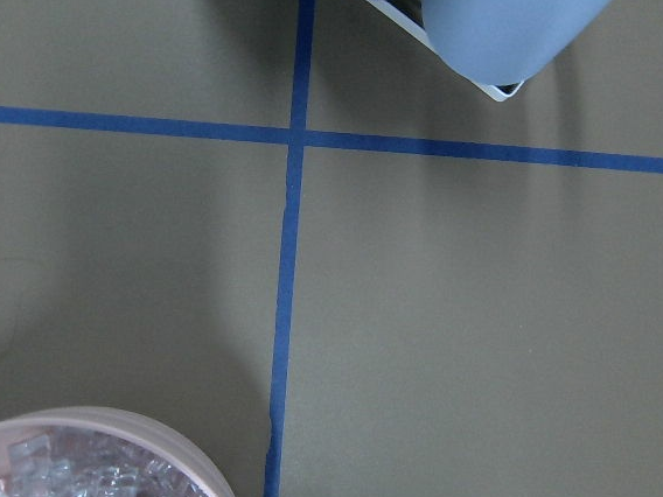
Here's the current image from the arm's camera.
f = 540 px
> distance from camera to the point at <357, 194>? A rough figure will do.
roughly 35 cm
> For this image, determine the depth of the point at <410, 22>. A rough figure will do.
roughly 33 cm
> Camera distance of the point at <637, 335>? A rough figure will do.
roughly 36 cm
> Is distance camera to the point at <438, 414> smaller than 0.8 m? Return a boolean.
true
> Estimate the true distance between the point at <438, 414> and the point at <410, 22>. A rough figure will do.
roughly 25 cm
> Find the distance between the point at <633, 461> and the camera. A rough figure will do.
roughly 37 cm
